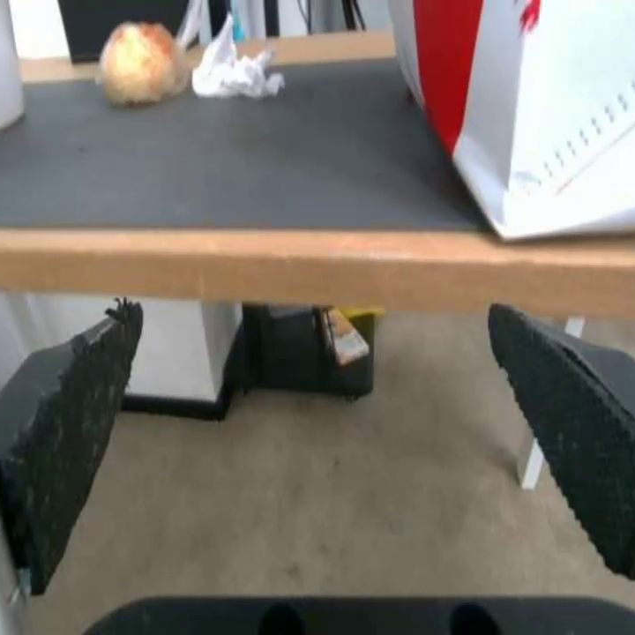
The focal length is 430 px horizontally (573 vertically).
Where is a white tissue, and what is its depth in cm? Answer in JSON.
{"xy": [225, 73], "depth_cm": 45.8}
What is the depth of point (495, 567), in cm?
92.4
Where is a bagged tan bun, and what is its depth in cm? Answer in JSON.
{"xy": [143, 63], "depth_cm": 45.4}
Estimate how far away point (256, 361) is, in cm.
133.9
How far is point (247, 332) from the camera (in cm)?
141.3
